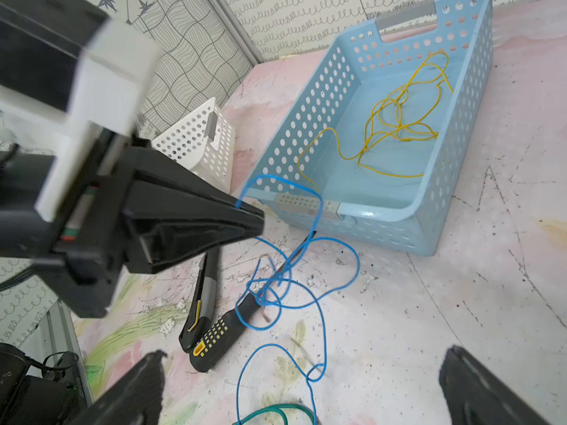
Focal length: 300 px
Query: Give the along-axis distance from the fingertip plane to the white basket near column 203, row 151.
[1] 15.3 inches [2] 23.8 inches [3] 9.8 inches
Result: [1] 15.3 inches
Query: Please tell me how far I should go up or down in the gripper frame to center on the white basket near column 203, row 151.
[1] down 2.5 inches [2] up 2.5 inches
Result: [1] down 2.5 inches
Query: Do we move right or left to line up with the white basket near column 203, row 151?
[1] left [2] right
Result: [1] left
